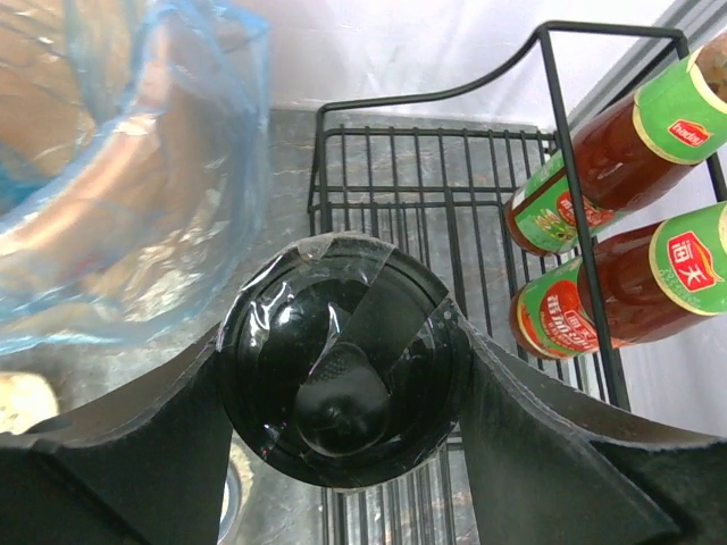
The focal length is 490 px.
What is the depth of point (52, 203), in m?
0.190
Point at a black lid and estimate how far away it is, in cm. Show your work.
Pixel: (345, 374)
Edge pixels: (242, 290), (445, 436)
Apparent size = √((445 − 242)² + (436 − 290)²) = 250 px
True size ≈ 5.9 cm
Distance = focal length × true size / apparent size = 490 × 5.9 / 250 = 11.6 cm
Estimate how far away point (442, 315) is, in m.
0.118
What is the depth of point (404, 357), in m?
0.113
